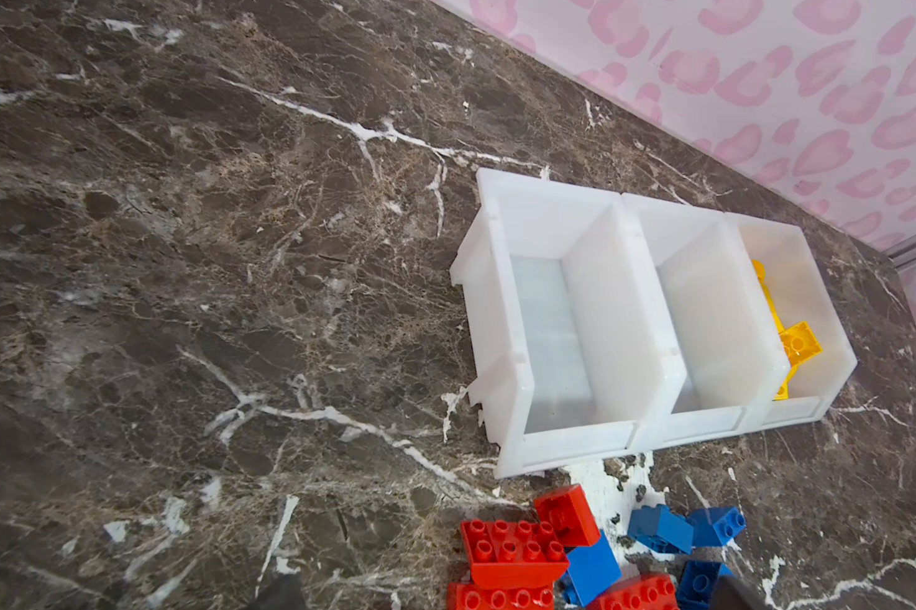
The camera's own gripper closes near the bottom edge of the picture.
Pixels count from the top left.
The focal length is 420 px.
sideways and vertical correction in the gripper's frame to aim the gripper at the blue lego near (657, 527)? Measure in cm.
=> 10.8 cm to the right; 14.5 cm down
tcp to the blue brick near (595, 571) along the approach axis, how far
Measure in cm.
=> Around 12.8 cm
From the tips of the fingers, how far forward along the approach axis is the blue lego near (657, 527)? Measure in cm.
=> Around 15.1 cm
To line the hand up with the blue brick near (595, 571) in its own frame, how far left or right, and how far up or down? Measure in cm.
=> 6.0 cm to the right; 15.8 cm down
